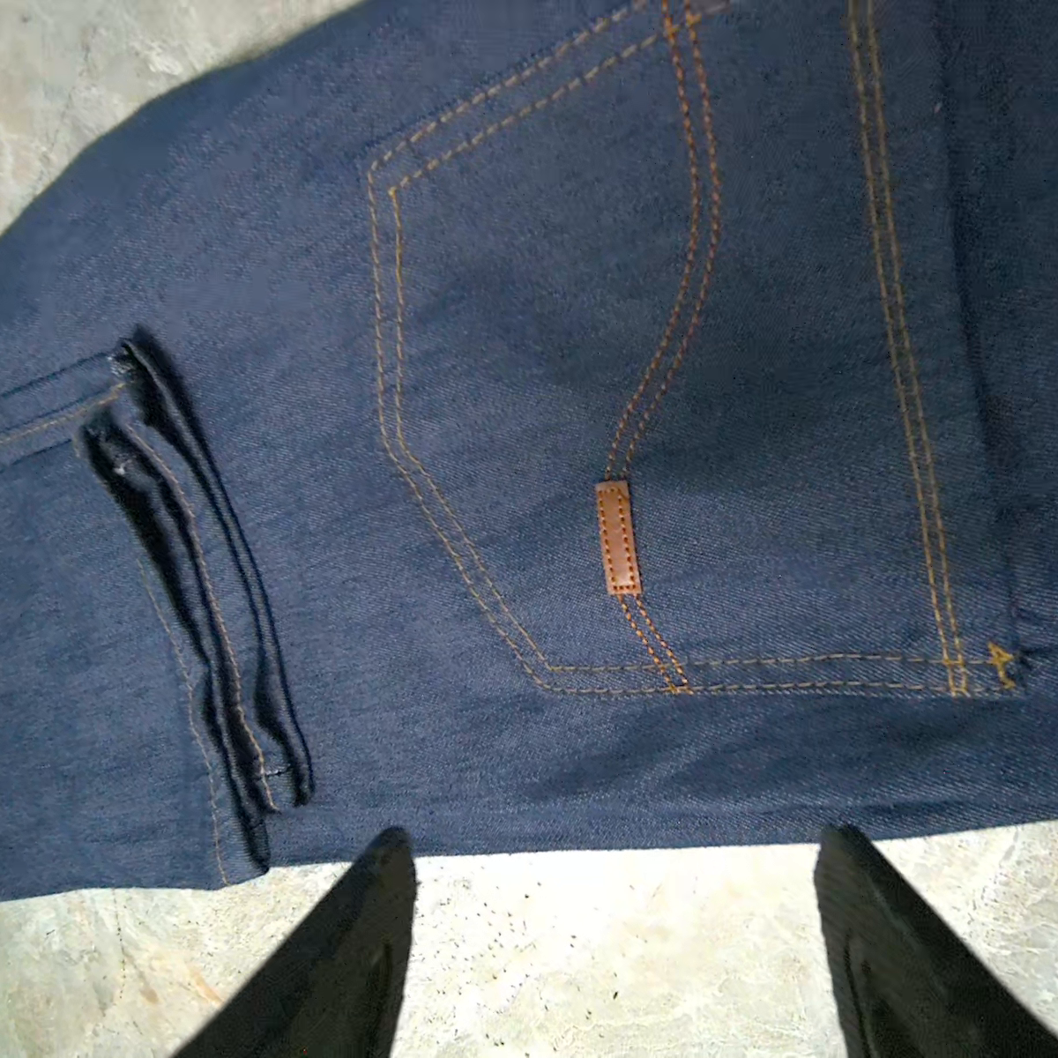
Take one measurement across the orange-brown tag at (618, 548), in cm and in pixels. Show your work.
Actual size ≈ 3.0 cm
Edges: (610, 480), (624, 595)
Apparent size = √((624 - 610)² + (595 - 480)²) = 116 px
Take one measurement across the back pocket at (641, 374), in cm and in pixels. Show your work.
Actual size ≈ 15.5 cm
Edges: (375, 415), (960, 327)
Apparent size = √((960 - 375)² + (415 - 327)²) = 592 px
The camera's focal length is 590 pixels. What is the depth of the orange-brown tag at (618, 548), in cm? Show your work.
Distance from the camera = focal length · actual size / apparent size = 590 · 3.0 / 116 = 15.3 cm
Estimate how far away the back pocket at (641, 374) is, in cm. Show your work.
Distance from the camera = focal length · actual size / apparent size = 590 · 15.5 / 592 = 15.4 cm
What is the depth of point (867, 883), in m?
0.080
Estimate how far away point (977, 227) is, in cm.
12.8
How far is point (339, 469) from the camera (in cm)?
18.7
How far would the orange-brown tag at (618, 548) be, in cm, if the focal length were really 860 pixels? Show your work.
Distance from the camera = focal length · actual size / apparent size = 860 · 3.0 / 116 = 22.2 cm
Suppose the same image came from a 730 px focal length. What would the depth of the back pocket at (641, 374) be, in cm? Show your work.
Distance from the camera = focal length · actual size / apparent size = 730 · 15.5 / 592 = 19.1 cm
